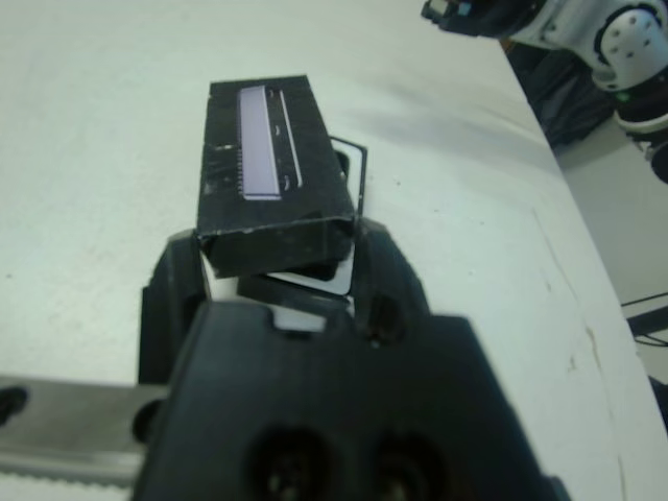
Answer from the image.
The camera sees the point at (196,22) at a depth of two hundred fifty-six millimetres.
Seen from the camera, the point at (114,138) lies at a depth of one hundred sixty-two millimetres.
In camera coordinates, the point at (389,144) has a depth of two hundred forty-three millimetres.
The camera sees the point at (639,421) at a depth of one hundred seventy-one millimetres.
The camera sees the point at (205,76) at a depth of two hundred seventeen millimetres.
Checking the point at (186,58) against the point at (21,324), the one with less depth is the point at (21,324).
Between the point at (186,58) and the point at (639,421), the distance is three hundred seventy-six millimetres.
